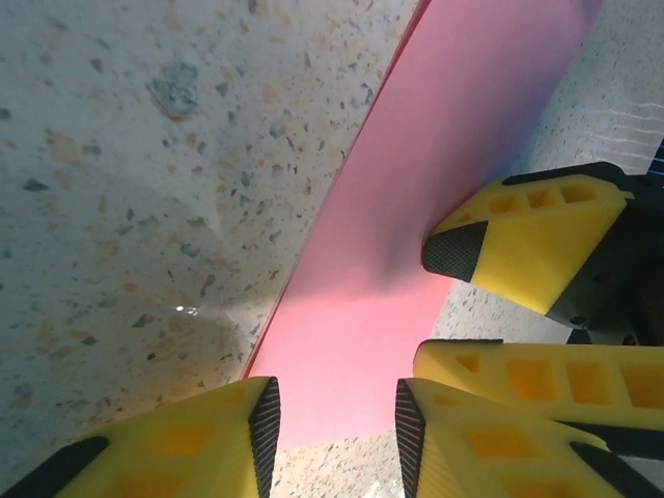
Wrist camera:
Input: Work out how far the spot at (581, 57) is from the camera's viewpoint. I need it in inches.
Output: 7.4
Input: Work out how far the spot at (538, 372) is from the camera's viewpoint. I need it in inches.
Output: 3.8
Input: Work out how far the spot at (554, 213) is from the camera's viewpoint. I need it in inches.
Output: 5.1
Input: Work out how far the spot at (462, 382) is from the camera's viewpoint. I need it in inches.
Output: 3.9
